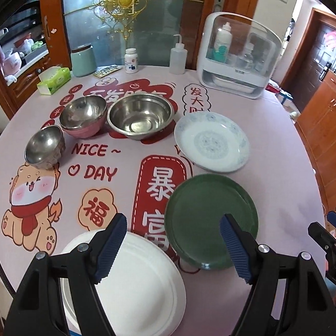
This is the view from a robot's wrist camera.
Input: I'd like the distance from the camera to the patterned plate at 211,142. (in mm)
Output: The patterned plate at 211,142 sits 360 mm from the camera.
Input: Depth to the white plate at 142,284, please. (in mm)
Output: By my estimate, the white plate at 142,284 is 205 mm from the camera.
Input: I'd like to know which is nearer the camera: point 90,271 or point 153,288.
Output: Between point 90,271 and point 153,288, the one more in the foreground is point 90,271.
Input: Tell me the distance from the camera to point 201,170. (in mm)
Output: The image puts point 201,170 at a depth of 328 mm.
